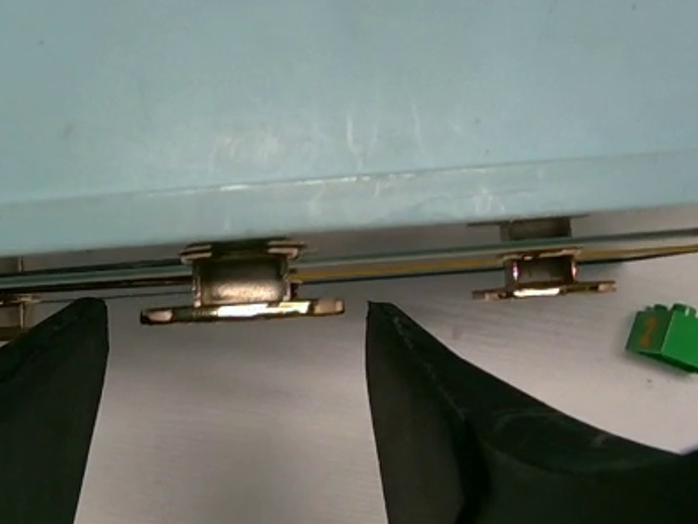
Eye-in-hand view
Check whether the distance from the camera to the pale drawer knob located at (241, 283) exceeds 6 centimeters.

yep

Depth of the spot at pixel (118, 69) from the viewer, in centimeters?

~9.9 centimeters

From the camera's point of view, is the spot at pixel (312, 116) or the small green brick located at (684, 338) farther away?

the small green brick located at (684, 338)

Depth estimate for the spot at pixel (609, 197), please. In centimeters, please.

~10.1 centimeters

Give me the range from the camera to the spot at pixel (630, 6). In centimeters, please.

~10.4 centimeters

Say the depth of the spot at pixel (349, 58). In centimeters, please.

~10.1 centimeters

